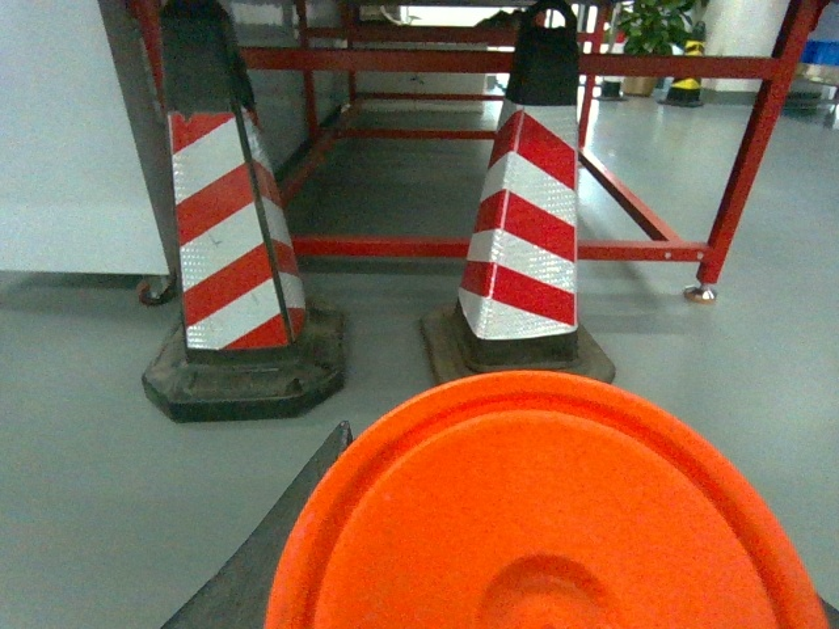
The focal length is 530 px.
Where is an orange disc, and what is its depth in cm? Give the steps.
Location: (517, 498)
Edge pixels: (310, 500), (762, 500)
Apparent size = 762 − 310 = 452 px
Real size ≈ 6.5 cm
Depth = focal length × real size / apparent size = 530 × 6.5 / 452 = 7.6 cm
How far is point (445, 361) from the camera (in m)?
1.055
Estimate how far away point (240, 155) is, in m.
0.811
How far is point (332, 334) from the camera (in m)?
1.072
